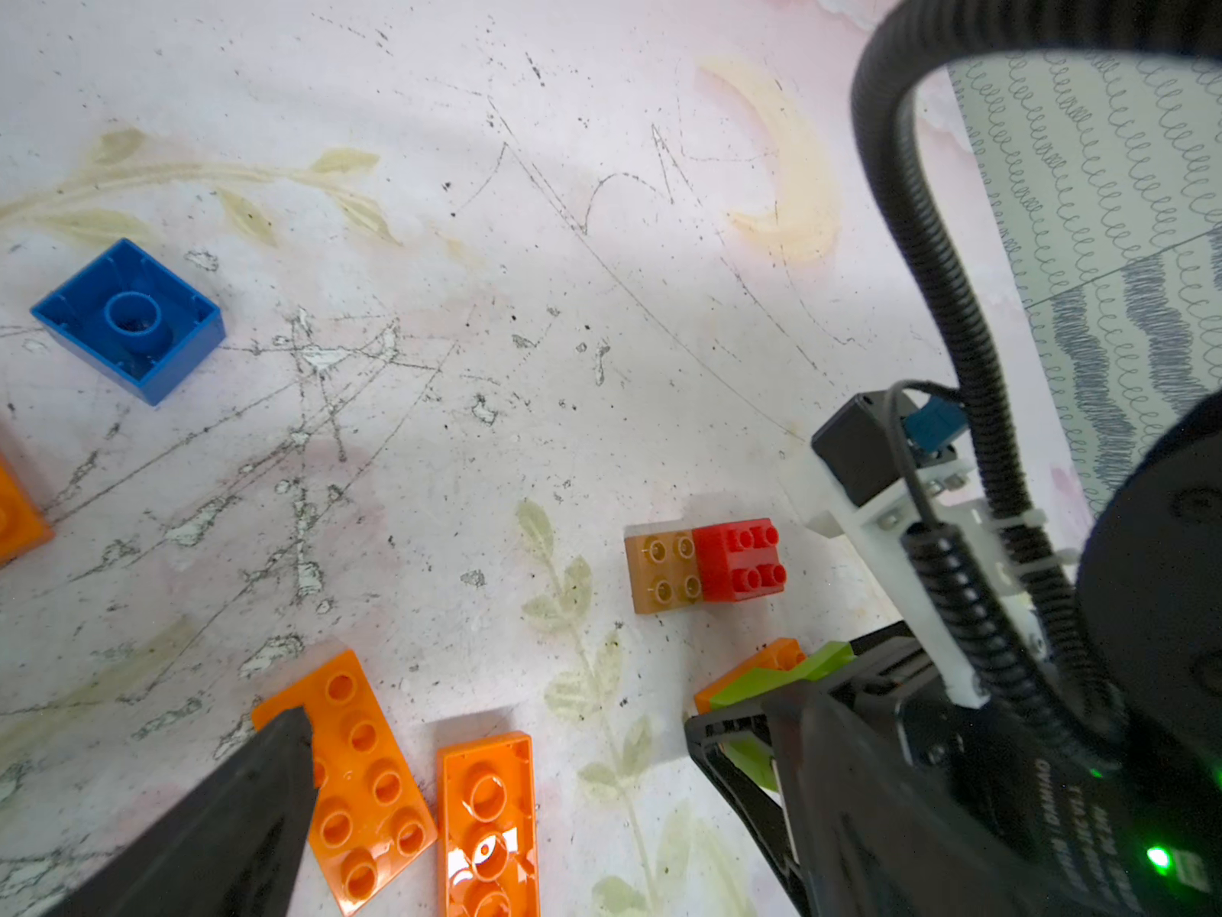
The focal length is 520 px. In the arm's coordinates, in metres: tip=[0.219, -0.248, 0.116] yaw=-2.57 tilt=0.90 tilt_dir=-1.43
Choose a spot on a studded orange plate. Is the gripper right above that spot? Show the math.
Studded orange plate: at (360, 788)
Going straight down, the gripper lands at: (426, 687)
Error right in the image ≈ -0.021 m
Error up in the image ≈ -0.026 m
Image right, in the arm's axes = (cos(yaw), sin(yaw)) = (cos(-2.57), sin(-2.57)) = (-0.841, -0.541)
Image up, in the arm's axes = (-sin(yaw), cos(yaw)) = (0.541, -0.841)
Move = error right × image right + error up × image up = -0.021 × (-0.841, -0.541) + (-0.026) × (0.541, -0.841) = (0.004, 0.033) m
Goal = tip + move = (0.219, -0.248) + (0.004, 0.033) = (0.223, -0.215) m
Length of the move = √(0.004² + 0.033²) = 0.033 m
Lined up (within 0.02 m)? 0.033 ≥ 0.02, so no
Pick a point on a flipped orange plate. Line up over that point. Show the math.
Flipped orange plate: at (487, 816)
Going straight down, the gripper lands at: (426, 687)
Error right in the image ≈ 0.020 m
Error up in the image ≈ -0.037 m
Image right, in the arm's axes = (cos(yaw), sin(yaw)) = (cos(-2.57), sin(-2.57)) = (-0.841, -0.541)
Image up, in the arm's axes = (-sin(yaw), cos(yaw)) = (0.541, -0.841)
Move = error right × image right + error up × image up = 0.020 × (-0.841, -0.541) + (-0.037) × (0.541, -0.841) = (-0.037, 0.020) m
Goal = tip + move = (0.219, -0.248) + (-0.037, 0.020) = (0.182, -0.228) m
Length of the move = √((-0.037)² + 0.020²) = 0.042 m
Lined up to begin with (within 0.02 m)? 0.042 ≥ 0.02, so no
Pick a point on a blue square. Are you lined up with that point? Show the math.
Blue square: at (130, 317)
Going straight down, the gripper lands at: (426, 687)
Error right in the image ≈ -0.102 m
Error up in the image ≈ 0.102 m
Image right, in the arm's axes = (cos(yaw), sin(yaw)) = (cos(-2.57), sin(-2.57)) = (-0.841, -0.541)
Image up, in the arm's axes = (-sin(yaw), cos(yaw)) = (0.541, -0.841)
Move = error right × image right + error up × image up = -0.102 × (-0.841, -0.541) + 0.102 × (0.541, -0.841) = (0.141, -0.031) m
Goal = tip + move = (0.219, -0.248) + (0.141, -0.031) = (0.360, -0.279) m
Length of the move = √(0.141² + (-0.031)²) = 0.144 m
Lined up (within 0.02 m)? 0.144 ≥ 0.02, so no
